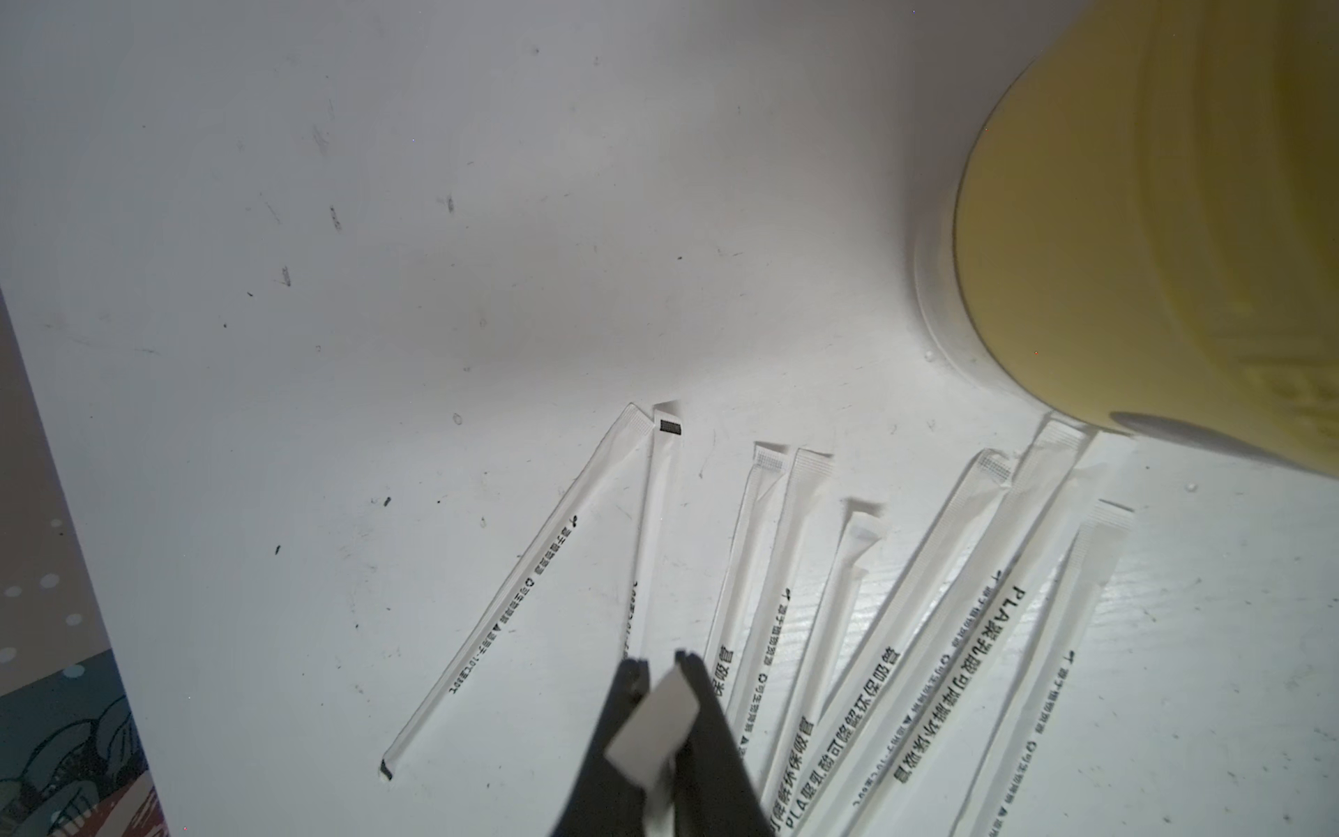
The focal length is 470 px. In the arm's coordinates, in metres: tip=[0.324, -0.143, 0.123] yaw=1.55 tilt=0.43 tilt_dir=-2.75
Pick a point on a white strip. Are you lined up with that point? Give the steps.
White strip: at (653, 716)
Spot straight below the gripper: (708, 512)
Offset right in the image ≈ 0.003 m
Offset up in the image ≈ 0.006 m, after correcting for the viewing angle (in raw pixels, the point is below the landing spot)
Image right, in the arm's axes = (cos(yaw), sin(yaw)) = (cos(1.55), sin(1.55)) = (0.021, 1.000)
Image up, in the arm's axes = (-sin(yaw), cos(yaw)) = (-1.000, 0.021)
Move = offset right * image right + offset up * image up = 0.003 * (0.021, 1.000) + 0.006 * (-1.000, 0.021) = (-0.006, 0.003) m
Target = tip + move = (0.324, -0.143) + (-0.006, 0.003) = (0.318, -0.140) m
Length of the move = sqrt((-0.006)^2 + 0.003^2) = 0.007 m
Lined up (within 0.02 m)? 0.007 < 0.02, so yes
